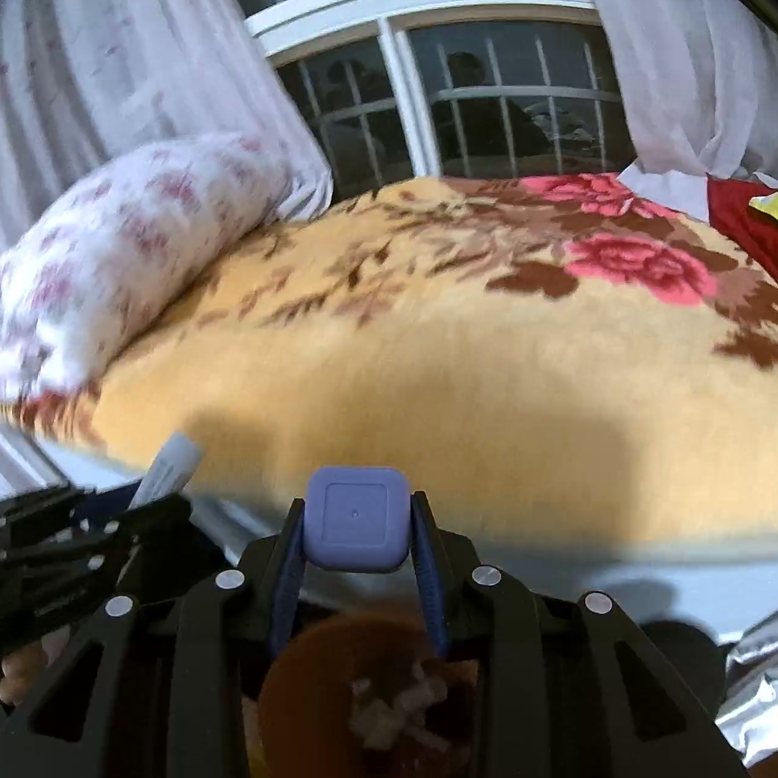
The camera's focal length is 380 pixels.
I'm about to grab the small lilac cube. How wide is it? -> Roughly 30 mm
How far away from the viewer does the small lilac cube sit? -> Roughly 106 mm
How far off is the floral quilt seen at (568,360) from whoever took this picture? -> Roughly 219 mm
